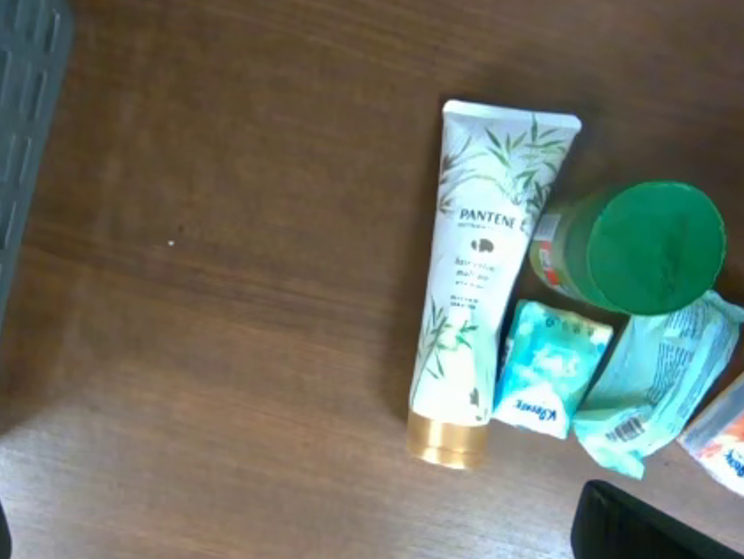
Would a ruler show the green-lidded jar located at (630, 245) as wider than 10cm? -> nope
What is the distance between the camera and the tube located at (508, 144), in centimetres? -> Looks like 32.6cm.
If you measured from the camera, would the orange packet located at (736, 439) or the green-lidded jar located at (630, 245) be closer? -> The green-lidded jar is nearer.
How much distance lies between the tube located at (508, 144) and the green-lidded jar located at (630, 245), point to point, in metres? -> Just about 0.091m.
